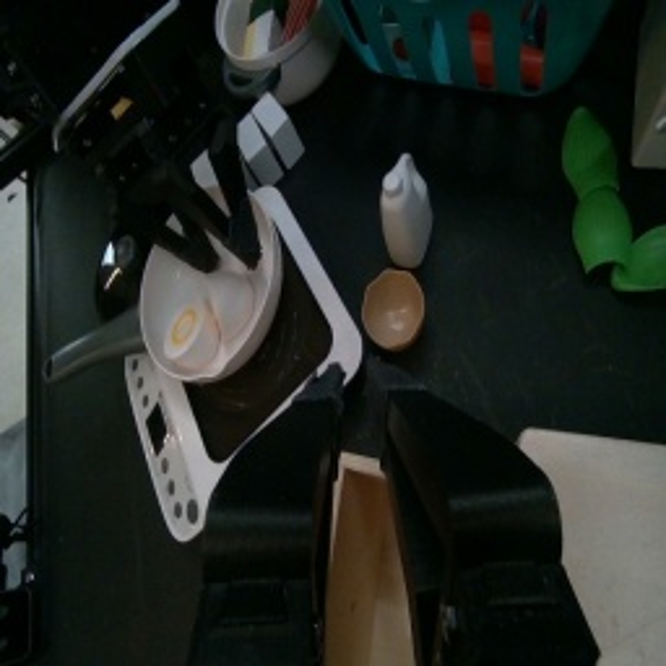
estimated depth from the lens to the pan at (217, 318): 11.2 in
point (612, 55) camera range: 12.1 in
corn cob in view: No
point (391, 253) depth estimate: 12.0 in
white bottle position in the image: (401, 209)
